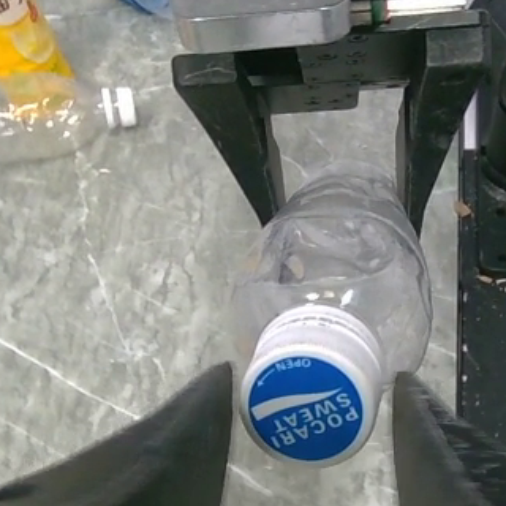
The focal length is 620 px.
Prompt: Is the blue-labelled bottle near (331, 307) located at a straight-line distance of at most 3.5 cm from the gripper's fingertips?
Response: Yep

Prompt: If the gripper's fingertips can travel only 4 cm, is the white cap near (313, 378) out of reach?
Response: Nope

